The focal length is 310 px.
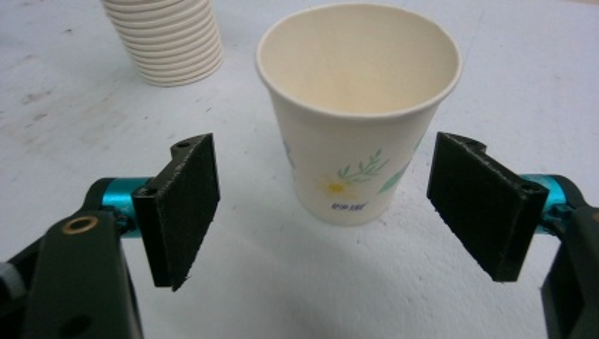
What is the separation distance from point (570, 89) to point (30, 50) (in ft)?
1.495

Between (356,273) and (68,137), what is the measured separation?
0.682ft

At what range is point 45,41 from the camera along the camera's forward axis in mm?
302

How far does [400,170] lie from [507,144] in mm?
105

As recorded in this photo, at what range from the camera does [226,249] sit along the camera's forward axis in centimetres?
15.0

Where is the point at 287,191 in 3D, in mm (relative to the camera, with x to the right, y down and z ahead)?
(-6, 12, 169)

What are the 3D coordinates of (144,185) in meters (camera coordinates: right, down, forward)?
(-0.038, 0.004, 0.076)

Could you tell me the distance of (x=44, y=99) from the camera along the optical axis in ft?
0.784

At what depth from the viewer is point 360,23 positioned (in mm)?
130

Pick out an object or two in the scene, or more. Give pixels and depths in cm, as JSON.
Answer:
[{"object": "single paper cup", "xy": [358, 106], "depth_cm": 15.7}]

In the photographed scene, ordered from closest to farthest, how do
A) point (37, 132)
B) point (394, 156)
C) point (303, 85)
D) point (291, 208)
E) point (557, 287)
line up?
point (557, 287), point (394, 156), point (303, 85), point (291, 208), point (37, 132)

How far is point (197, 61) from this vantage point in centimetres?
23.0

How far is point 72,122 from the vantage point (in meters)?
0.218

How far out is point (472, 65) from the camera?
0.233 metres

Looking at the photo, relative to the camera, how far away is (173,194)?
0.075 m

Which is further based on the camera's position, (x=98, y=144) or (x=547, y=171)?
(x=98, y=144)

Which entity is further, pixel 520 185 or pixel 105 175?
pixel 105 175

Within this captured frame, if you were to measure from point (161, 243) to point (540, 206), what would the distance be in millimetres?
86
